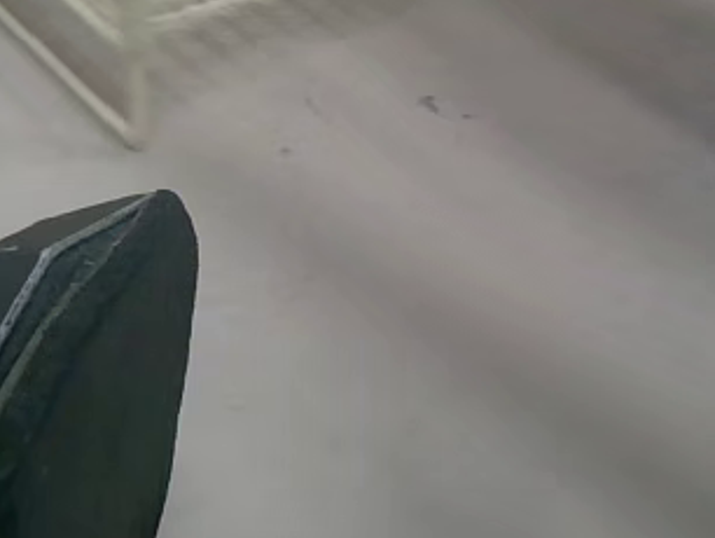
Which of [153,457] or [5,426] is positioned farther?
[153,457]

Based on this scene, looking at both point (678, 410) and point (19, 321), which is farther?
point (678, 410)

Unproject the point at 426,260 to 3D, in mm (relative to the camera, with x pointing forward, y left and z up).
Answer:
(221, -17, 2)

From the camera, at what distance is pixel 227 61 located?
0.265 m

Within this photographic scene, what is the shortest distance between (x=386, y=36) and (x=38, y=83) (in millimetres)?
105

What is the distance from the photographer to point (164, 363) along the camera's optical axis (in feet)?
0.292

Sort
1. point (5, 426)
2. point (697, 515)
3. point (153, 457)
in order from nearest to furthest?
point (5, 426) < point (153, 457) < point (697, 515)

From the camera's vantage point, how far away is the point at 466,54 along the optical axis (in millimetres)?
284

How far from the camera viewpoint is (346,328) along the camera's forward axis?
0.204 meters

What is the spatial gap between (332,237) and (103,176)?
5.8 cm

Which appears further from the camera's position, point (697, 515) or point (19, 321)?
point (697, 515)

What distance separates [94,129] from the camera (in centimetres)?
23.7

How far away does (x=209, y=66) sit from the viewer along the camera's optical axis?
262 millimetres

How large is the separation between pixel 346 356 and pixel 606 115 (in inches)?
4.88

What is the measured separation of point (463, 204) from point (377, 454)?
0.077m

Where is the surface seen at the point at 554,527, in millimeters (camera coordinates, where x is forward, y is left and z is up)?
(177, -37, -48)

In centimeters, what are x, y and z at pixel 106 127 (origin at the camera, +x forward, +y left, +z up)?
(23.9, 6.4, 3.7)

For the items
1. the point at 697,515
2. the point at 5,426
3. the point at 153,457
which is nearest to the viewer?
the point at 5,426

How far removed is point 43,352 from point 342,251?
15.4cm

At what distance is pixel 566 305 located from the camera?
21.6 cm

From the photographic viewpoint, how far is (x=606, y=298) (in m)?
0.219

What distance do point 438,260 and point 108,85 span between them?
0.103m

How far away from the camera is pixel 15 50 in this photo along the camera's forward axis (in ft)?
0.833
